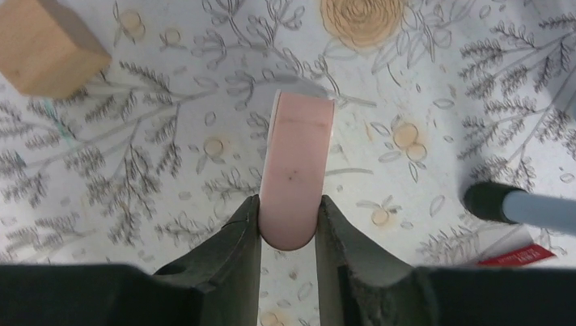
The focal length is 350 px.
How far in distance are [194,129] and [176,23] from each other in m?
0.050

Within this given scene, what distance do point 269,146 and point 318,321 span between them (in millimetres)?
104

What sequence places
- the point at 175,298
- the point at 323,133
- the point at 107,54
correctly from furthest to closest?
the point at 107,54
the point at 323,133
the point at 175,298

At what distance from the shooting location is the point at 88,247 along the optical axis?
174 mm

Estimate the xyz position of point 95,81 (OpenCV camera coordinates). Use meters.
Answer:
(-0.091, -0.038, 0.164)

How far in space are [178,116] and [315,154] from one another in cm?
7.4

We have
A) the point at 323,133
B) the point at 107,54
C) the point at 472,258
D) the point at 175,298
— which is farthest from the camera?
the point at 472,258

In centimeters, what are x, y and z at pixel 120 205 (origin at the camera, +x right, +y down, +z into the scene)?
(-8.2, 2.1, 17.1)

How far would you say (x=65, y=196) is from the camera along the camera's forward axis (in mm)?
170

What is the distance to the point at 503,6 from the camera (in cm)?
16.5

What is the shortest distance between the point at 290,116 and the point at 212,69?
0.180 feet

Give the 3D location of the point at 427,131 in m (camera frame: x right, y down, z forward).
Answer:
(0.069, -0.016, 0.171)

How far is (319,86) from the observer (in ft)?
0.548

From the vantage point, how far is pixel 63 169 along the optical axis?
0.553 ft

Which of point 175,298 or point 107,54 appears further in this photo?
point 107,54

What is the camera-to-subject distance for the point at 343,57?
0.166 meters

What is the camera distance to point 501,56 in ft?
0.550

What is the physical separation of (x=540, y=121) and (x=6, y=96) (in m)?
0.259

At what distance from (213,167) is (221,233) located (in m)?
0.074

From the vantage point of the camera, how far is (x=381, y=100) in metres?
0.169

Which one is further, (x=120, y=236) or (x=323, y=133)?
(x=120, y=236)

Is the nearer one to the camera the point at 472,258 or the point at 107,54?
the point at 107,54

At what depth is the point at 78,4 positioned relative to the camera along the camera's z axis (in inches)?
6.27
